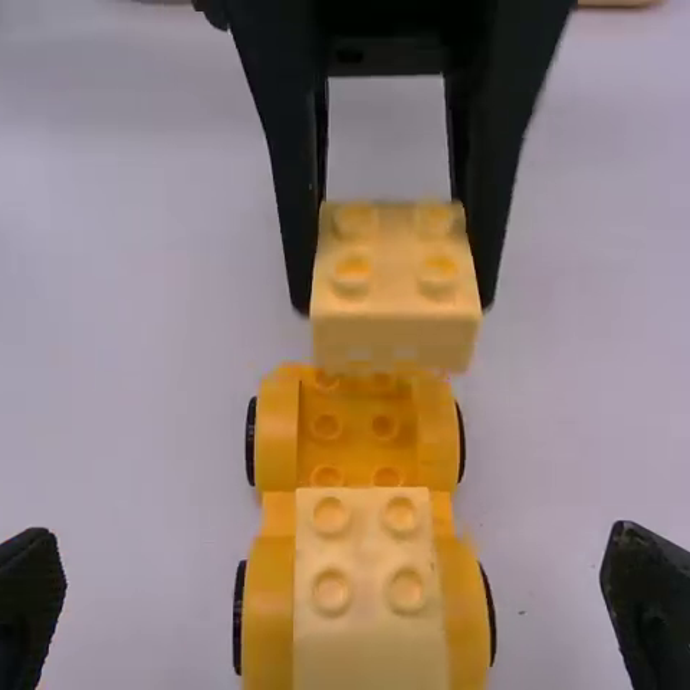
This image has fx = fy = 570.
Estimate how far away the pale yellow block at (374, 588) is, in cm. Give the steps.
True size ≈ 3.1 cm
Edge pixels: (293, 588), (439, 588)
Apparent size = 439 − 293 = 146 px
Distance = focal length × true size ÷ apparent size = 570 × 3.1 ÷ 146 = 12.1 cm
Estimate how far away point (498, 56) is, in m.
0.10
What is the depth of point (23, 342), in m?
0.20
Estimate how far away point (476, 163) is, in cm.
11.0
